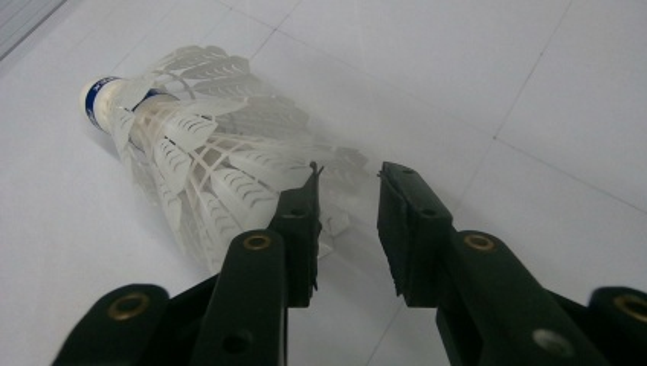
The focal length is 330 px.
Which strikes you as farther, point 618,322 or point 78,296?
point 78,296

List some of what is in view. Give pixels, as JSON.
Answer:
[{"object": "shuttlecock", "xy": [206, 160]}]

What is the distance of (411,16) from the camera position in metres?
0.169

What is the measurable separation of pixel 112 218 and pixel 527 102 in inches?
7.63

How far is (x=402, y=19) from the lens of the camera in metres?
0.169

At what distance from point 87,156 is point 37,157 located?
0.026 metres

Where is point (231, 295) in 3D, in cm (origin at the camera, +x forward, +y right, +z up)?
(5.8, -1.6, -2.0)

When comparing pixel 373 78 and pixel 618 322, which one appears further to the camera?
pixel 373 78

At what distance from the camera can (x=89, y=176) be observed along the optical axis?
15.5 centimetres

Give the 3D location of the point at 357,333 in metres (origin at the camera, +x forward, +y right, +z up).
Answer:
(0.125, 0.013, -0.057)

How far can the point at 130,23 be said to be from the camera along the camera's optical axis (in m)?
0.183

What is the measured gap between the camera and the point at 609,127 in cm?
14.3

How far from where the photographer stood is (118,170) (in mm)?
154

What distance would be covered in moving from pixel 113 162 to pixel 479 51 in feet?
0.601

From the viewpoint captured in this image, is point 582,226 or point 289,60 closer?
point 582,226

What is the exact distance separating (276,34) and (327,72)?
0.036 m

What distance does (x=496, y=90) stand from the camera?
15.2 cm

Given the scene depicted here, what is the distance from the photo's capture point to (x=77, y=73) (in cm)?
17.4
